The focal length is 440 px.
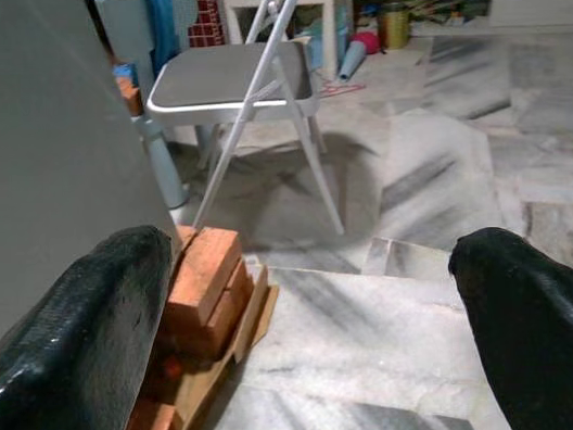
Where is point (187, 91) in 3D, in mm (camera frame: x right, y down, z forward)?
(-231, -285, 1018)

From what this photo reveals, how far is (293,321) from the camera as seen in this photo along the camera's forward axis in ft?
3.316

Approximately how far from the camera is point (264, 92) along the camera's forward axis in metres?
0.923

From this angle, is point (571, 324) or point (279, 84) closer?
point (571, 324)

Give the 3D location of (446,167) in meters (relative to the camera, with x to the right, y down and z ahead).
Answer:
(0.492, -0.145, 1.366)

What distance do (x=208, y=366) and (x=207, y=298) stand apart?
172 millimetres

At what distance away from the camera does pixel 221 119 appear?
97.1cm

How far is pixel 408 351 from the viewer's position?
3.031 ft

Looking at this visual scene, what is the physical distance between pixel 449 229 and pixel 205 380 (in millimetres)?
720

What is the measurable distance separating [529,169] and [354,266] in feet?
2.105

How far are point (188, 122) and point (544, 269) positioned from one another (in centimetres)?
96.5

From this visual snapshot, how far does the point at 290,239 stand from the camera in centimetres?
120.8

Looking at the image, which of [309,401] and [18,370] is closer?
[18,370]

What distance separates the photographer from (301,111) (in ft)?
3.160

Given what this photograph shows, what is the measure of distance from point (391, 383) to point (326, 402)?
0.447ft

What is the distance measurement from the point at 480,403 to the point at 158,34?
1.108 meters

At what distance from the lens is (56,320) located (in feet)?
0.200

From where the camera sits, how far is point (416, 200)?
1.265 m

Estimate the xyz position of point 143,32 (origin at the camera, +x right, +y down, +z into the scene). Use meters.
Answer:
(-0.351, -0.449, 1.077)

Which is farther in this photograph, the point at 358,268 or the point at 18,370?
the point at 358,268

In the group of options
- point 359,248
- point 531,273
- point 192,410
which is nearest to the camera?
point 531,273

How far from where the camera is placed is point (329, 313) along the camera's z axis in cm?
101.6

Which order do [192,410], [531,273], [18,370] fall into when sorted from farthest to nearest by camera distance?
[192,410] > [531,273] > [18,370]
